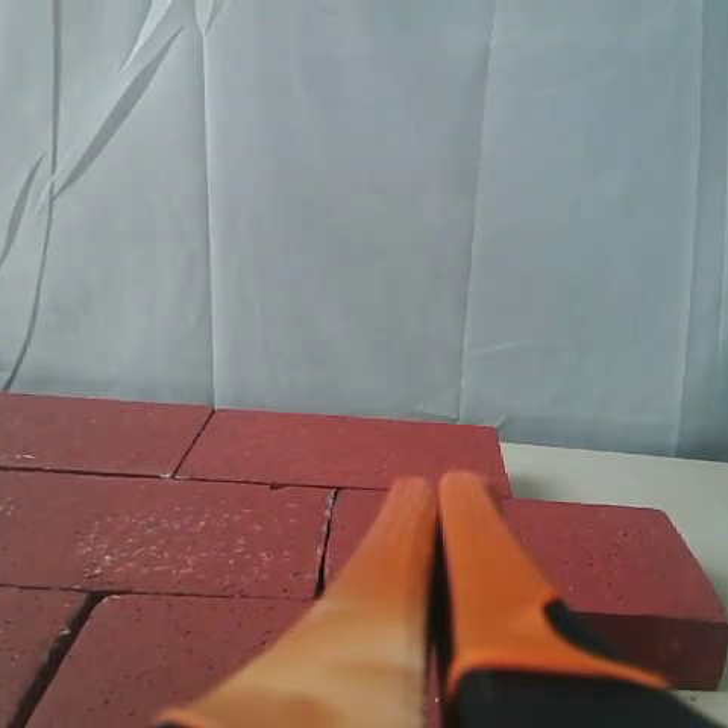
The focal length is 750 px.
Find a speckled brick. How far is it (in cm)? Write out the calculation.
Location: (243, 446)
Edges: (196, 443), (502, 461)
Size in pixels = sqrt((502 - 196)^2 + (461 - 443)^2) = 307 px
Physical size ≈ 23.3 cm
Depth = focal length * physical size / size in pixels = 750 * 23.3 / 307 = 56.9 cm
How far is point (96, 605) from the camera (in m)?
0.39
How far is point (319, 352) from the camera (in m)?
0.74
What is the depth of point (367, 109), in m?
0.67
